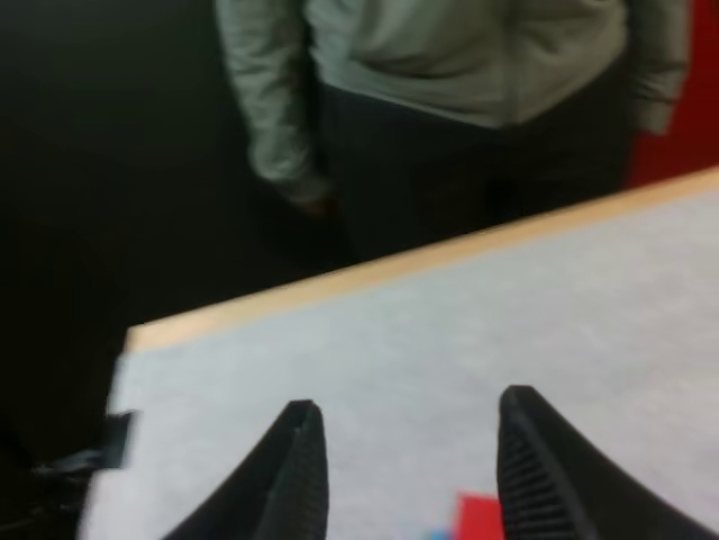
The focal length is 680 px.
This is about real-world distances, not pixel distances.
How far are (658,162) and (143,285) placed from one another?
30.70 inches

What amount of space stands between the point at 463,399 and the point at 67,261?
68.7 centimetres

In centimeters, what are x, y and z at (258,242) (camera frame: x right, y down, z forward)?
(-17.2, -6.0, 103.5)

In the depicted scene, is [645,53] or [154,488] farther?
[645,53]

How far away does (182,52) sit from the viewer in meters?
0.864

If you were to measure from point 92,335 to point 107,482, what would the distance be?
54.0 cm

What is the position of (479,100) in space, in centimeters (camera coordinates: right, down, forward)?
(11.7, -19.9, 75.5)

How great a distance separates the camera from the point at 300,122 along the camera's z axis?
2.881 feet

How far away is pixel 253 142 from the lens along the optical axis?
92.2 centimetres

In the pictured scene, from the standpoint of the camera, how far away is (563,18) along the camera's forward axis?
2.342ft

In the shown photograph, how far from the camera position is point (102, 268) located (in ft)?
3.329

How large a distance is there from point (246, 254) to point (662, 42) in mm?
634

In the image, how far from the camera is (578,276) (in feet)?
2.172

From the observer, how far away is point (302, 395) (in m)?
0.613

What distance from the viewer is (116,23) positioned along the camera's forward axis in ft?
2.720

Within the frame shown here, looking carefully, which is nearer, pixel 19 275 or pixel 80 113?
pixel 80 113

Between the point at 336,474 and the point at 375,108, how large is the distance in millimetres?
425

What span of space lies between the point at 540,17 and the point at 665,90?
27.3 cm

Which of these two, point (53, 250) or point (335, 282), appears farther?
point (53, 250)

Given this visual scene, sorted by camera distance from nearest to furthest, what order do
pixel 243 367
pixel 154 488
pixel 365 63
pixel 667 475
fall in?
pixel 667 475
pixel 154 488
pixel 243 367
pixel 365 63

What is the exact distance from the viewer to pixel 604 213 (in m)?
0.728

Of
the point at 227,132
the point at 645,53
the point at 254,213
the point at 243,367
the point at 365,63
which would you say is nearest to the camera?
the point at 243,367

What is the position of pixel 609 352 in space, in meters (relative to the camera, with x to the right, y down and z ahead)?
(0.197, 0.059, 0.573)
